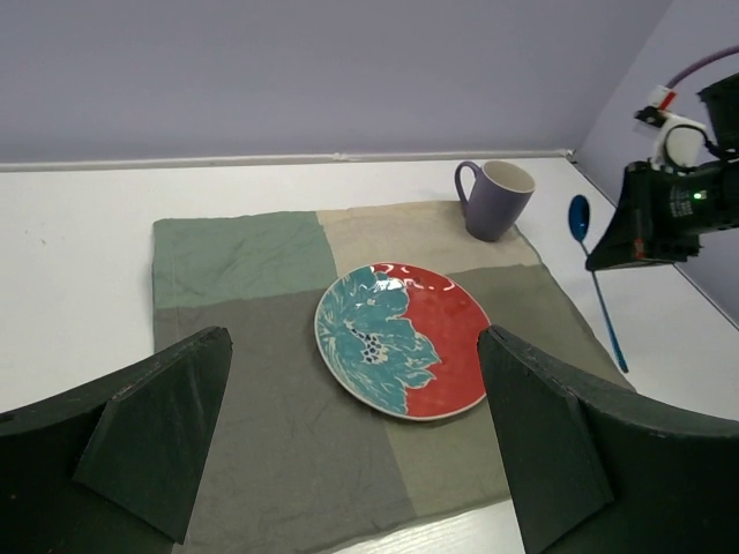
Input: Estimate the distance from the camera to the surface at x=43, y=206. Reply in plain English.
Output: Measured from the camera, the surface at x=43, y=206 is 55.6 cm away.
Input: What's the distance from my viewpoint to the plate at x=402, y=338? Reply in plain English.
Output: The camera sees the plate at x=402, y=338 at a depth of 52.6 cm.
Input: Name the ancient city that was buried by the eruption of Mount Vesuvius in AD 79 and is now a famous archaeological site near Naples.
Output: The city was Pompeii.
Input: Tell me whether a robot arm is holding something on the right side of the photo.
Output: Yes, a dark robot gripper on the right is holding a blue spoon.
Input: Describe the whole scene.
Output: A white table is partly covered by a cloth with green, beige and brownish-grey sections, and a red plate with a blue flower and a purple mug sit on it. On the right, a dark robot gripper holds a blue spoon, while two dark gripper fingers reach in from the bottom of the view. Plain greyish-purple walls stand behind the table.
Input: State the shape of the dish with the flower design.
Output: The dish with the flower design is round.
